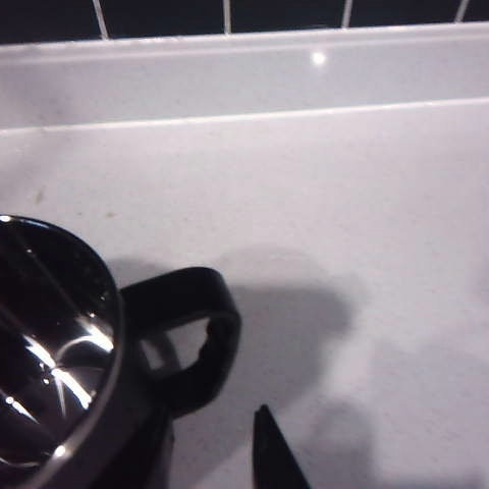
How far left/right must the TCP travel to sit in line with the handle? Round it.
Answer:
2 cm left
How far left/right must the TCP travel to sit in line with the black mug? Round it.
Answer:
8 cm left
Find the depth of the black mug. Round it.
Answer:
19 cm
What distance is the handle from the camera at? Round it.
Answer:
13 cm
